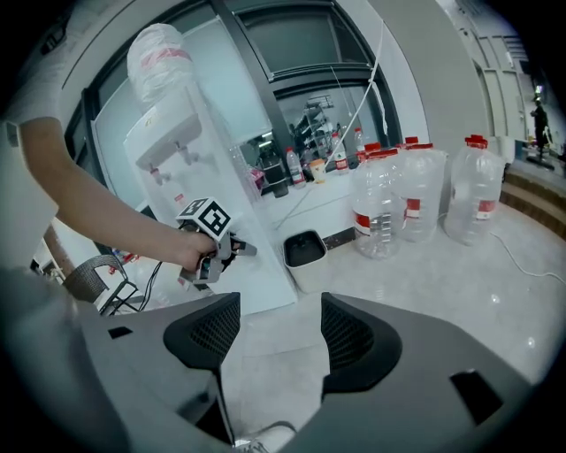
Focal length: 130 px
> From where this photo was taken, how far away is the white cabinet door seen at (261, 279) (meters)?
0.481 m
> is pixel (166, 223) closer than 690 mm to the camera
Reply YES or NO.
YES
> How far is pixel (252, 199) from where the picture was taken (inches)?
15.5 in
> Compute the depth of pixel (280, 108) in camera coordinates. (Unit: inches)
25.9 in
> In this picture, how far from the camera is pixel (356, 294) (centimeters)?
47.9 cm
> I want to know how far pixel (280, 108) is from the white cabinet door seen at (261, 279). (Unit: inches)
37.0 in
